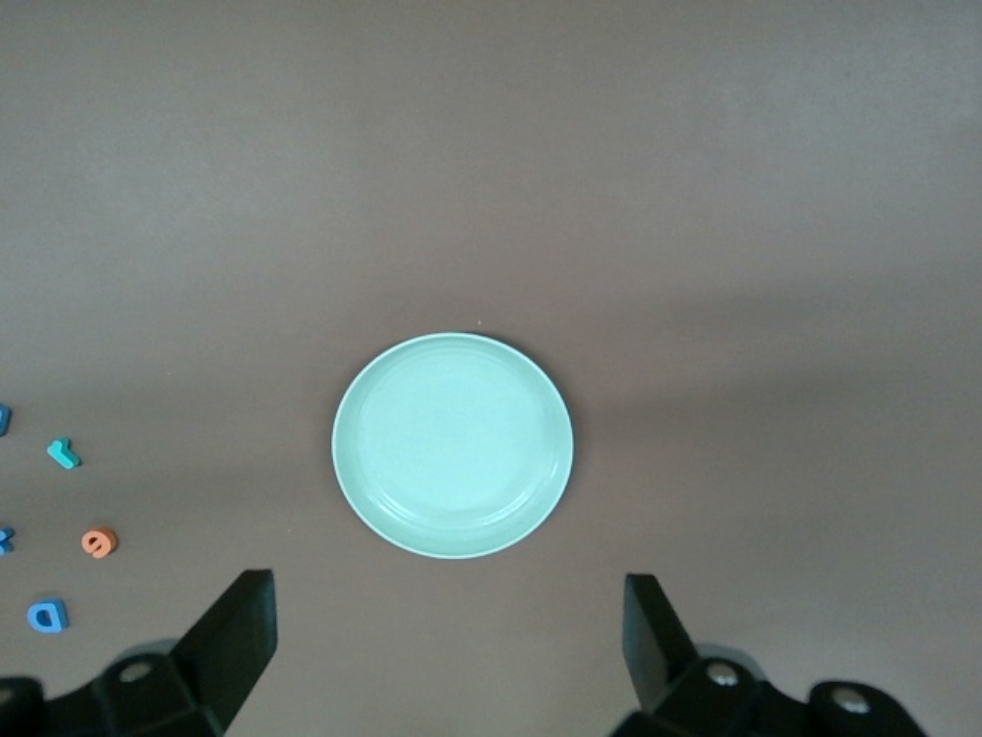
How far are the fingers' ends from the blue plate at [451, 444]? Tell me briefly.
About 34.1 centimetres from the blue plate.
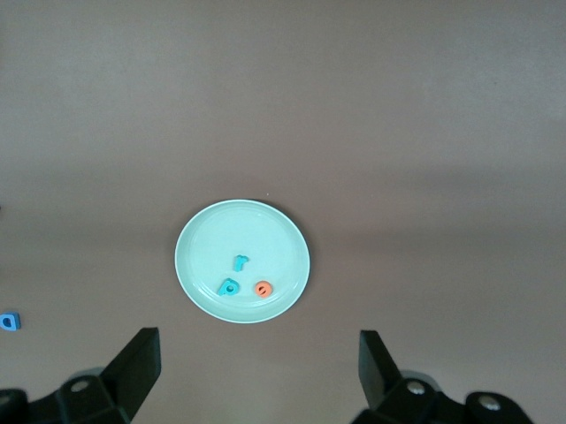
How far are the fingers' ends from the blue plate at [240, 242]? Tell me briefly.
About 35.0 centimetres from the blue plate.
